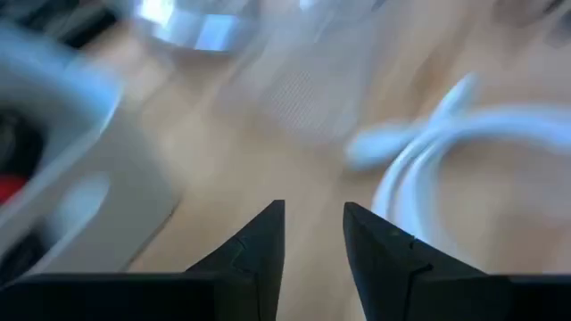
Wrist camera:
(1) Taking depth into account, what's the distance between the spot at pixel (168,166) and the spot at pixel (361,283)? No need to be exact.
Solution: about 168 millimeters
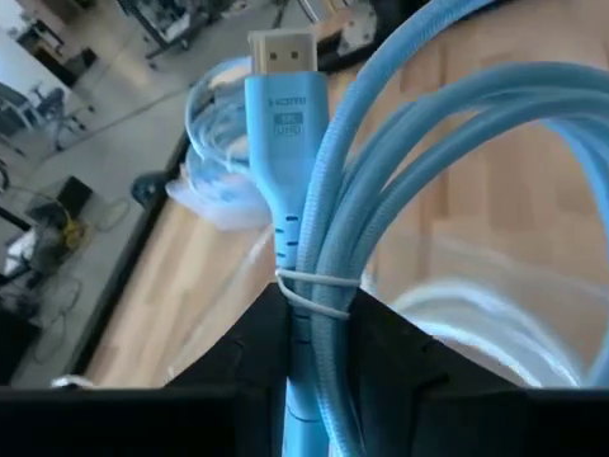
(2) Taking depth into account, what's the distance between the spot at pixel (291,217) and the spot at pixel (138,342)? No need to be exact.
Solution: about 416 millimeters
